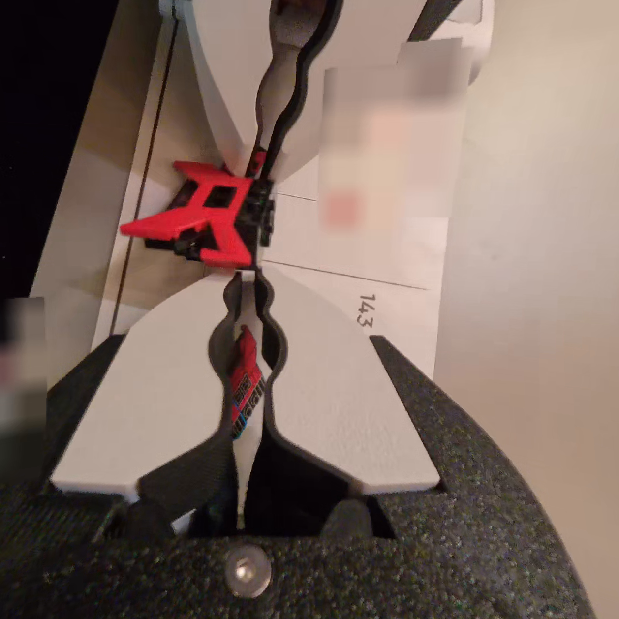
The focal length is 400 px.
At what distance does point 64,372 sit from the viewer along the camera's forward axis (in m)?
0.13

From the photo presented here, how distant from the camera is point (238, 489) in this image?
140 mm

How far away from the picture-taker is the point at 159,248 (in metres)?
0.13

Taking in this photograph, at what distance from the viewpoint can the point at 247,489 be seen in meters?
0.14

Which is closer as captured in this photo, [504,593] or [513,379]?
[504,593]

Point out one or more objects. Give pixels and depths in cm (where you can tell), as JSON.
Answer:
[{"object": "booklet", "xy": [359, 249]}, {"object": "beige tabletop", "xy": [579, 336], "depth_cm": 17.9}, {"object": "small red printed brick", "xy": [244, 379], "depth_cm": 14.3}]

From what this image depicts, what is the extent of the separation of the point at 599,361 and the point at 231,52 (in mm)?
180

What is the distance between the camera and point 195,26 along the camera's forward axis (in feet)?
0.33

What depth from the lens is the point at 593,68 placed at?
0.638 ft

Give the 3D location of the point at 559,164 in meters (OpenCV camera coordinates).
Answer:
(0.103, -0.062, 0.185)

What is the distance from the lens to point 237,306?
0.12 metres

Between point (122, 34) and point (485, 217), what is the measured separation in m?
0.16

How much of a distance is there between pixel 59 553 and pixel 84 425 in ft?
0.07

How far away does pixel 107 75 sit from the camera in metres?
0.14

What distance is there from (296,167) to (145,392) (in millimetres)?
95

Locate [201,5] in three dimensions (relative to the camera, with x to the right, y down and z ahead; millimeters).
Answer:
(-29, -79, 98)

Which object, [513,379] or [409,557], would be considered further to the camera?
[513,379]
